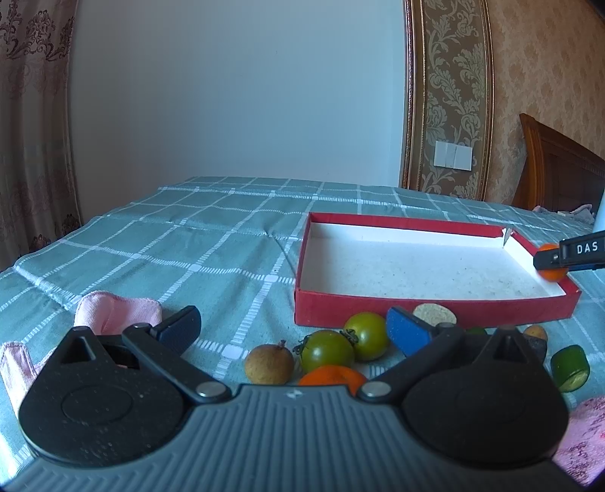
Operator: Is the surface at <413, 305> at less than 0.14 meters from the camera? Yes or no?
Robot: no
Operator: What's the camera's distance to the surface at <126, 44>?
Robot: 0.708 meters
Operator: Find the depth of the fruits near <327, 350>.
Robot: 0.160 meters
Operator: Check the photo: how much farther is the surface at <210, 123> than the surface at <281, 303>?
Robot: 0.612 meters
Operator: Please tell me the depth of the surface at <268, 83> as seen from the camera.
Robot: 0.819 meters
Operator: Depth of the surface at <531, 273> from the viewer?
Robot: 0.281 meters
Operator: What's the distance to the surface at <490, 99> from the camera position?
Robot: 0.792 meters
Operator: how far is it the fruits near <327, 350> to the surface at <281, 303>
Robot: 0.095 meters
